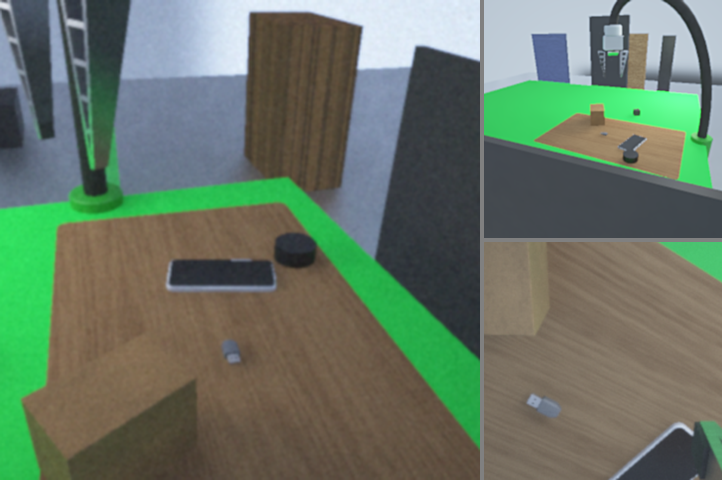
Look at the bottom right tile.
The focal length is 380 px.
**Question:** Do you think point (491, 279) or the phone seen at (649, 476) is closer to the camera?
**Answer:** It looks like point (491, 279) is nearer.

**Question:** Can you tell if point (489, 265) is more than 10 centimeters away from the camera? Reply YES or NO.
**Answer:** YES.

**Question:** What's the camera's distance to the plug seen at (545, 405) in centimetres?
**Answer:** About 38.9 centimeters.

**Question:** Depth reading at point (492, 306) in centimetres?
**Answer:** Looks like 27.5 centimeters.

**Question:** Please verify whether the lens is less than 30 centimeters from point (526, 424). Reply YES or NO.
**Answer:** NO.

**Question:** Could you estimate how far point (578, 357) is from the camera in centimetres?
**Answer:** The depth is 38.0 centimeters.

**Question:** Given 30 centimeters, is point (553, 317) nearer the camera than that? Reply YES or NO.
**Answer:** NO.

**Question:** Estimate the distance that separates the plug seen at (545, 405) and the phone seen at (649, 476). (in centimetres)
**Answer:** Around 14.7 centimeters.

